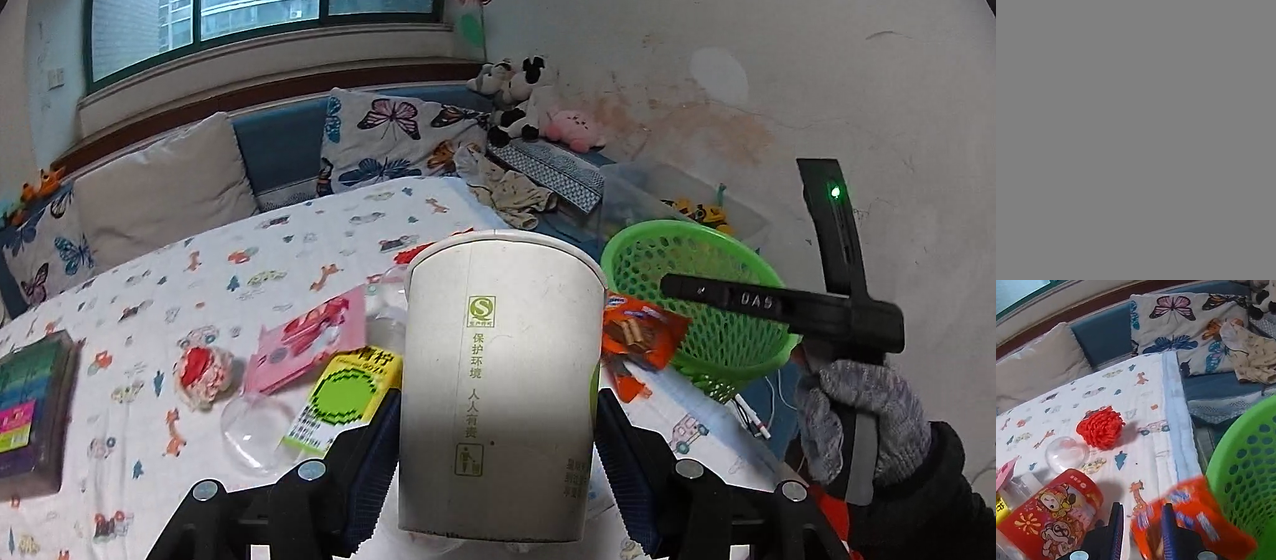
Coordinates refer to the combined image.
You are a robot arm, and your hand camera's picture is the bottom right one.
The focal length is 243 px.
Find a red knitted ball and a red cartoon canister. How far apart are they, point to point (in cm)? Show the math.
Red knitted ball: pixel (1100, 430), depth ≈ 31.1 cm
Red cartoon canister: pixel (1050, 520), depth ≈ 19.8 cm
Difference in the image plane ≈ 9.3 cm
Depth difference = 31.1 − 19.8 = 11.3 cm
Total distance = √(difference in the image plane² + depth difference²) = √(9.3² + 11.3²) = 14.6 cm
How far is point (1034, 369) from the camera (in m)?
1.102
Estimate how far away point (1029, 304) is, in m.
1.572
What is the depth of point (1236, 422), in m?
0.255
